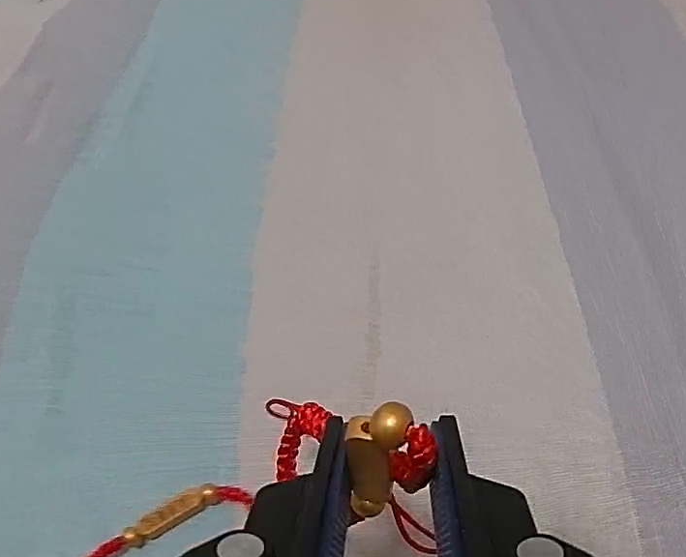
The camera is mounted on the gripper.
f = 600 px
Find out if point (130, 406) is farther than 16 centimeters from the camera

yes

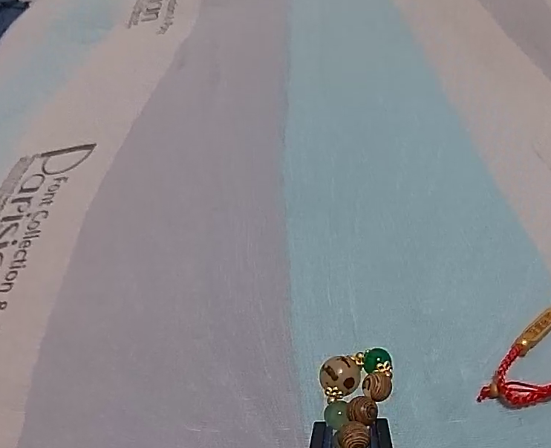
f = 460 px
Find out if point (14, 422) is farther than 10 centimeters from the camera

yes

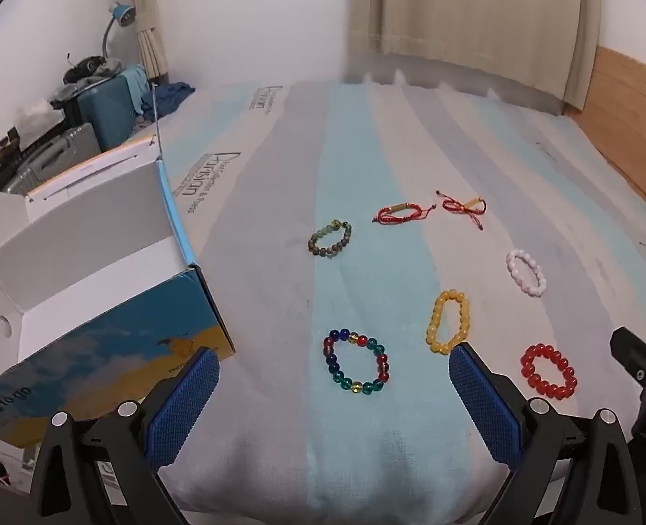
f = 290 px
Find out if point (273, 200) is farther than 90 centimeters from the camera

no

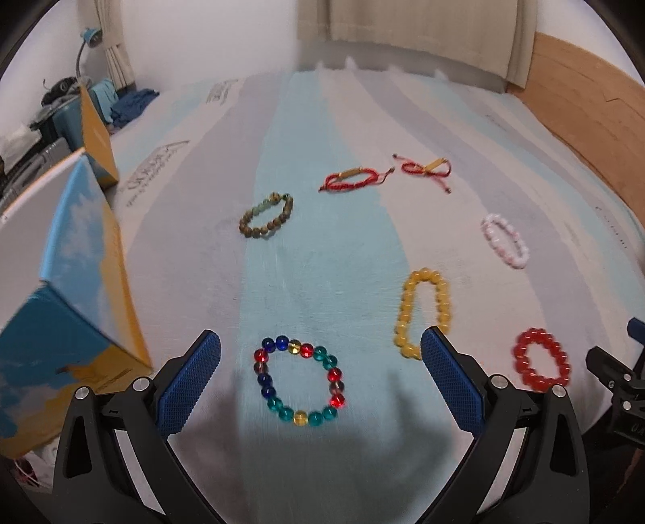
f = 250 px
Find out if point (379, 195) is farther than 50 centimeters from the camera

no

